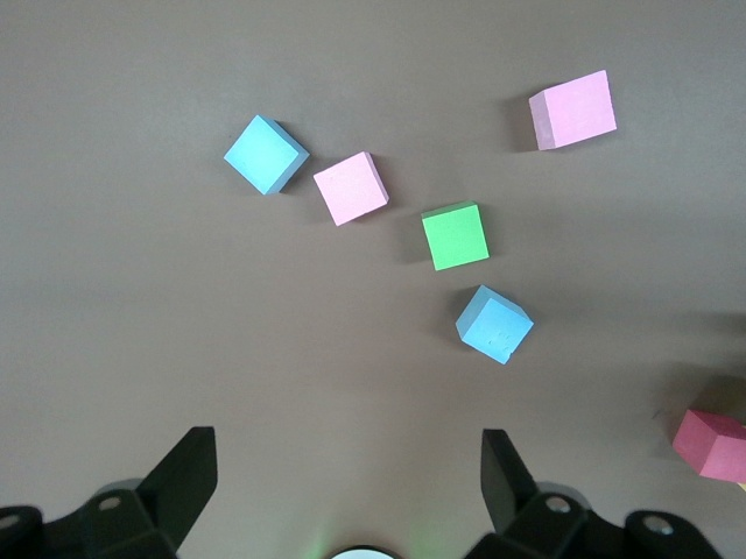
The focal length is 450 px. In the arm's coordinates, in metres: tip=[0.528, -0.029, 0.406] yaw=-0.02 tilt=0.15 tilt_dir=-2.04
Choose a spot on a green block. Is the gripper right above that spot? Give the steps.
Green block: at (455, 232)
Going straight down, the gripper lands at: (389, 262)
Error right in the picture ~ 0.074 m
Error up in the picture ~ 0.042 m
Picture right, in the arm's axes = (cos(yaw), sin(yaw)) = (cos(-0.02), sin(-0.02)) = (1.000, -0.020)
Picture up, in the arm's axes = (-sin(yaw), cos(yaw)) = (0.020, 1.000)
Move = error right * picture right + error up * picture up = 0.074 * (1.000, -0.020) + 0.042 * (0.020, 1.000) = (0.075, 0.041) m
Goal = tip + move = (0.528, -0.029) + (0.075, 0.041) = (0.603, 0.012) m
Length of the move = sqrt(0.075**2 + 0.041**2) = 0.085 m
Lined up (within 0.02 m)? 0.085 >= 0.02, so no
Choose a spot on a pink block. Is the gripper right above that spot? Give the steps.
Pink block: at (574, 111)
Going straight down, the gripper lands at: (389, 262)
Error right in the picture ~ 0.193 m
Error up in the picture ~ 0.164 m
Picture right, in the arm's axes = (cos(yaw), sin(yaw)) = (cos(-0.02), sin(-0.02)) = (1.000, -0.020)
Picture up, in the arm's axes = (-sin(yaw), cos(yaw)) = (0.020, 1.000)
Move = error right * picture right + error up * picture up = 0.193 * (1.000, -0.020) + 0.164 * (0.020, 1.000) = (0.196, 0.160) m
Goal = tip + move = (0.528, -0.029) + (0.196, 0.160) = (0.724, 0.131) m
Length of the move = sqrt(0.196**2 + 0.160**2) = 0.253 m
Lined up (within 0.02 m)? 0.253 >= 0.02, so no
